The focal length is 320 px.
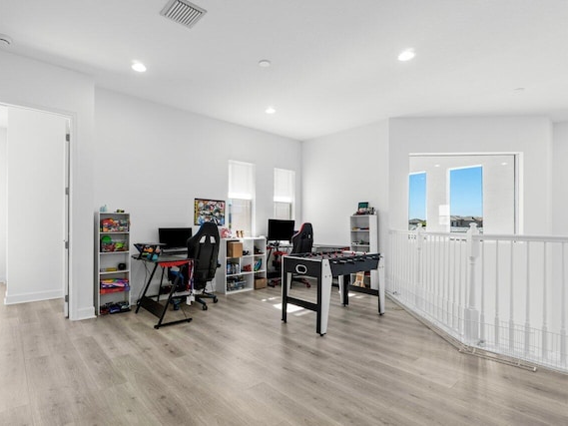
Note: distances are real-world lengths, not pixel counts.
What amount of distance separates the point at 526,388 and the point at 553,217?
5.16m

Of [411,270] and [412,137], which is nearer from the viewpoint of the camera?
[411,270]

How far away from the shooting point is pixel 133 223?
5014 millimetres

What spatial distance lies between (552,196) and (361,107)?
416 cm

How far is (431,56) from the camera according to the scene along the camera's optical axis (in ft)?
12.8

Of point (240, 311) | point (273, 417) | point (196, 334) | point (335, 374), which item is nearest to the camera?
point (273, 417)

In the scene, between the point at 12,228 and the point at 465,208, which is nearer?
the point at 12,228

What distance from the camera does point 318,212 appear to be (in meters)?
7.50

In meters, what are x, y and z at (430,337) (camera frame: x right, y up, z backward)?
(1.62, -1.38, -3.66)

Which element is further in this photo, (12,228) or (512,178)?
(512,178)

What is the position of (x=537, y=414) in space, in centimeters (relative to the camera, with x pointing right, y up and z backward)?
(168, -134, -222)

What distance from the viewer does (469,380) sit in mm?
2668

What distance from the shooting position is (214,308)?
15.6 ft

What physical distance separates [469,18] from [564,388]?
3283mm

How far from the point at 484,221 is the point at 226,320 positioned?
17.1 feet

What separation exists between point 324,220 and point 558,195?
176 inches

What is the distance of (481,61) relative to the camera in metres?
4.04

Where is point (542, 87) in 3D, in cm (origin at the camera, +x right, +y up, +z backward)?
(373, 182, -484)

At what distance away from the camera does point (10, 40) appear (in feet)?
11.2

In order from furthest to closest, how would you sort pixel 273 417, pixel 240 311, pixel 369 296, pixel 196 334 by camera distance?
pixel 369 296 > pixel 240 311 > pixel 196 334 > pixel 273 417

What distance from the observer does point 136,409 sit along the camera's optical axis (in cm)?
217

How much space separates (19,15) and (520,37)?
504 cm

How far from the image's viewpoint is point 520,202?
20.1 ft
